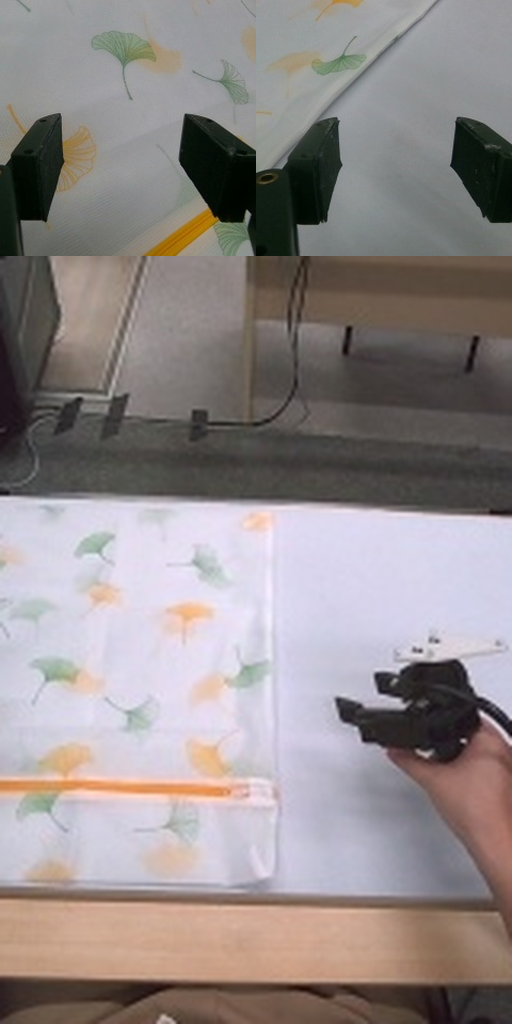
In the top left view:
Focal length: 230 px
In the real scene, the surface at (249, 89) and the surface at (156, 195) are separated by 15.0cm, point to point.
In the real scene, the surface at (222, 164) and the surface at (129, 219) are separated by 8.1cm, point to point.
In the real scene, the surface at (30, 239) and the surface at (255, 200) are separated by 10.2cm, point to point.
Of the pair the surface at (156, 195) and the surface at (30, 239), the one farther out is the surface at (156, 195).
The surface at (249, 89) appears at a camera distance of 23.5cm.
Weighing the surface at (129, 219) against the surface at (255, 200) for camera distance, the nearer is the surface at (255, 200).
